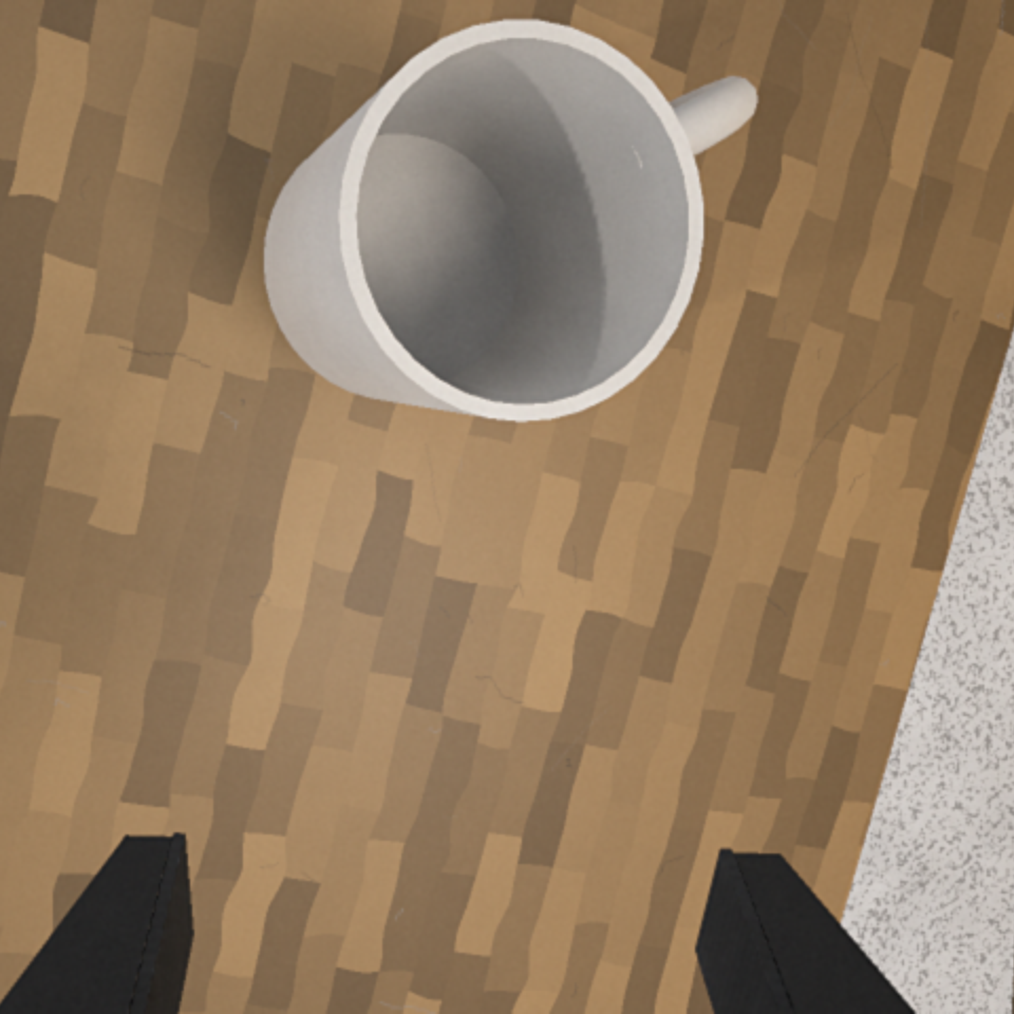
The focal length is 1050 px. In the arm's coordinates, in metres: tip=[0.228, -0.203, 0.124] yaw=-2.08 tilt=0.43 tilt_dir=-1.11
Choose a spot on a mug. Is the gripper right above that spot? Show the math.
Mug: at (499, 224)
Where the gripper would land: (259, 597)
Offset right in the picture: about 0.061 m
Offset up in the picture: about 0.098 m
Picture right, in the arm's axes = (cos(yaw), sin(yaw)) = (cos(-2.08), sin(-2.08)) = (-0.487, -0.873)
Picture up, in the arm's axes = (-sin(yaw), cos(yaw)) = (0.873, -0.487)
Move = offset right * picture right + offset up * picture up = 0.061 * (-0.487, -0.873) + 0.098 * (0.873, -0.487) = (0.056, -0.101) m
Target = tip + move = (0.228, -0.203) + (0.056, -0.101) = (0.284, -0.304) m
Distance to move = sqrt(0.056^2 + (-0.101)^2) = 0.115 m
Lined up (within 0.02 m)? 0.115 >= 0.02, so no
